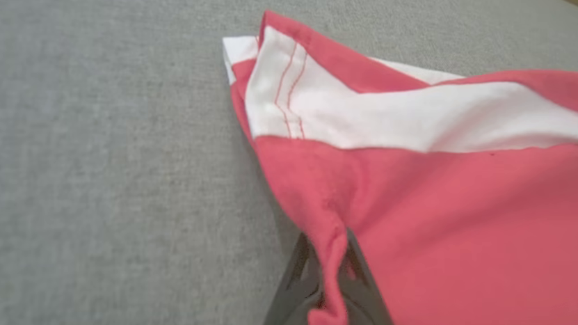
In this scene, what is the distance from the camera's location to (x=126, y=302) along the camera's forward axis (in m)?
0.096

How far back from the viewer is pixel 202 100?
0.137m

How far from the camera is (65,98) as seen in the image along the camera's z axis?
124mm

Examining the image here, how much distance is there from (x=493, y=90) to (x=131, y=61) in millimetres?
145

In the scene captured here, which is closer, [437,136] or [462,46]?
[437,136]

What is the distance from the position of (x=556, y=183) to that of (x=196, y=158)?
0.153 meters

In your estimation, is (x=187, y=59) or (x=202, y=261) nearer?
(x=202, y=261)

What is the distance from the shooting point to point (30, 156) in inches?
4.36

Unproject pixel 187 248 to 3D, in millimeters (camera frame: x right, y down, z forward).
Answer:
(-32, 27, 107)

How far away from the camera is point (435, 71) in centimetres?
18.2

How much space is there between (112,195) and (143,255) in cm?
2.1

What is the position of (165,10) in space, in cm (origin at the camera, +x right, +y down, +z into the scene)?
(-5.2, -6.4, 15.8)

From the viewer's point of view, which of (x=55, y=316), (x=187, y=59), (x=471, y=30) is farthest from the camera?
(x=471, y=30)

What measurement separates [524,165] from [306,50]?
4.06 inches

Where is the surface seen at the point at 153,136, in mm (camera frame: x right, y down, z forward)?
(-46, -8, 124)

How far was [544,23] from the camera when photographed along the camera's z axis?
0.932 feet

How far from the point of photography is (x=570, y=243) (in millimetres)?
131

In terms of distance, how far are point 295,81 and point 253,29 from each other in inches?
1.98

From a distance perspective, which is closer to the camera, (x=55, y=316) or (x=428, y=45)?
(x=55, y=316)

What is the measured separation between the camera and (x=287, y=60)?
0.132m

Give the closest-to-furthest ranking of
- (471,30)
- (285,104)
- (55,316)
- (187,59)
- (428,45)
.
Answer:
(55,316) < (285,104) < (187,59) < (428,45) < (471,30)

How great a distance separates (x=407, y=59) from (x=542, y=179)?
0.092m

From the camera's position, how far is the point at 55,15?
142 millimetres
